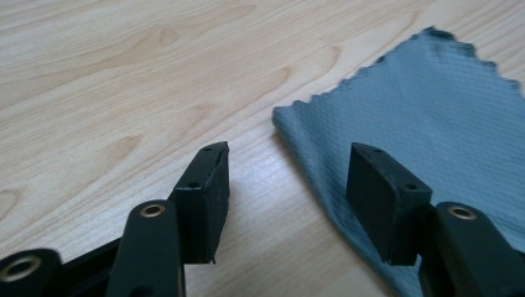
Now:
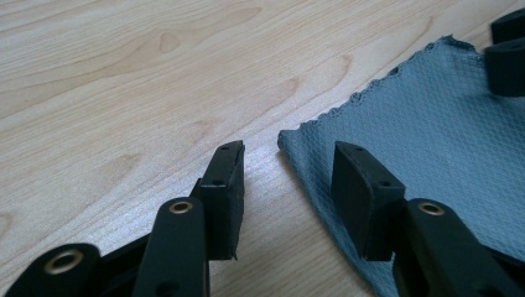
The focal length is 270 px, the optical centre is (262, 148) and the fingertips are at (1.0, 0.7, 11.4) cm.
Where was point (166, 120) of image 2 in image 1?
[166, 105]
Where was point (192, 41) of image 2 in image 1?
[191, 35]
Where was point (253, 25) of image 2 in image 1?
[248, 20]
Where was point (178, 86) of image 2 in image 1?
[178, 74]
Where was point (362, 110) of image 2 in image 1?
[350, 95]
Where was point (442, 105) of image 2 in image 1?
[426, 90]
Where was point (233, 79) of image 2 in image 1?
[229, 68]
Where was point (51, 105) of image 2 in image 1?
[57, 93]
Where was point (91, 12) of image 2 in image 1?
[95, 10]
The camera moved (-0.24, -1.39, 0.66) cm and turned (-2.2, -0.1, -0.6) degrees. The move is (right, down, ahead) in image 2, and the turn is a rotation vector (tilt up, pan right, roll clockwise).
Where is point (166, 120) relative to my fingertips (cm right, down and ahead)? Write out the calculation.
In image 1: (166, 105)
Lens distortion: small
Corrected for the turn = (166, 105) rotated by (2.2, 0.1, 0.6) degrees = (166, 93)
Parallax in y = 93 - 120 = -27 px
Pixels from centre = 93 - 148 = -55 px
Depth = (focal length * move down - pixels from centre * move ahead) / parallax = (270 * (-1.39) - (-55) * 0.66) / (-27) = (-375.3 - (-36.3)) / (-27) = -339 / (-27) = 12.6 cm
Right of the camera = (x - centre x) * depth / focal length = (166 - 262) * 12.6 / 270 = -4.5 cm
Down from the camera = (y - centre y) * depth / focal length = (120 - 148) * 12.6 / 270 = -1.3 cm
Offset = (right, down, depth) - fingertips = (-4.5, -1.3, 12.6) - (1.0, 0.7, 11.4) = (-5.5, -2.0, 1.2) cm
Would the fingertips close on that exact spot? no
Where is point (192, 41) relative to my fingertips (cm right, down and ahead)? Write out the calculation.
In image 1: (191, 35)
Lens distortion: small
Corrected for the turn = (191, 35) rotated by (2.2, 0.1, 0.6) degrees = (192, 22)
Parallax in y = 22 - 41 = -19 px
Pixels from centre = 22 - 148 = -126 px
Depth = (focal length * move down - pixels from centre * move ahead) / parallax = (270 * (-1.39) - (-126) * 0.66) / (-19) = (-375.3 - (-83.16)) / (-19) = -292.14 / (-19) = 15.4 cm
Right of the camera = (x - centre x) * depth / focal length = (192 - 262) * 15.4 / 270 = -4.0 cm
Down from the camera = (y - centre y) * depth / focal length = (41 - 148) * 15.4 / 270 = -6.1 cm
Offset = (right, down, depth) - fingertips = (-4.0, -6.1, 15.4) - (1.0, 0.7, 11.4) = (-5.0, -6.8, 4.0) cm
Would the fingertips close on that exact spot? no
